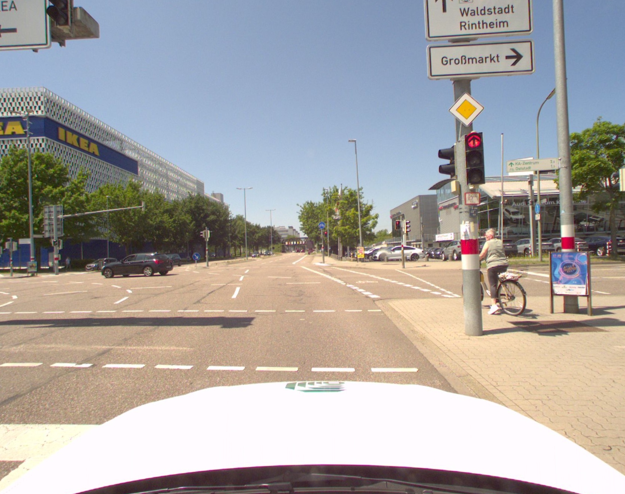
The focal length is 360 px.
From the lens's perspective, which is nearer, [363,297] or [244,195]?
[363,297]

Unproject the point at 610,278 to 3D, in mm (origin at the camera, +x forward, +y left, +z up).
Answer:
(13185, -10760, -1134)

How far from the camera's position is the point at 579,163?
1979 cm

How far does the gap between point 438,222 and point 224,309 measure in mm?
71997

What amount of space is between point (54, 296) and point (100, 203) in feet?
150

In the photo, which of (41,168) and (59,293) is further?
(41,168)

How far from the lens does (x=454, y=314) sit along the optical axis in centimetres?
762

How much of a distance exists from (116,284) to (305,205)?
5216 centimetres

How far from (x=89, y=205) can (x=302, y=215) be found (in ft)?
116

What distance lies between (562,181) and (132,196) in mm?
52733

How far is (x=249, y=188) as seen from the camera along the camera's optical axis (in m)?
51.4

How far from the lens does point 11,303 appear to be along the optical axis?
11004 mm

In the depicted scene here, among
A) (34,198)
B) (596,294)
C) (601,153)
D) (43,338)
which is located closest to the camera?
(43,338)

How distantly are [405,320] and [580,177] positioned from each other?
18.1 meters

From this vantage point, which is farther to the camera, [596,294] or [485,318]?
[596,294]

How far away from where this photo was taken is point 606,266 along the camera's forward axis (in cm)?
1788

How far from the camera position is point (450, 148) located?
650cm

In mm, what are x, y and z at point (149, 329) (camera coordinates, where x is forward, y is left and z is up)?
(6756, 3017, -1519)

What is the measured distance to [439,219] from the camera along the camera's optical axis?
75.0 m

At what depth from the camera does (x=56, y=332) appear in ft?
21.8

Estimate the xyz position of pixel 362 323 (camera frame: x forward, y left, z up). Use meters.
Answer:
(6.99, -0.96, -1.45)

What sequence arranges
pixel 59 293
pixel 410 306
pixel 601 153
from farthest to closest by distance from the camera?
pixel 601 153 → pixel 59 293 → pixel 410 306

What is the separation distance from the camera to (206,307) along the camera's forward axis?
9.10 meters
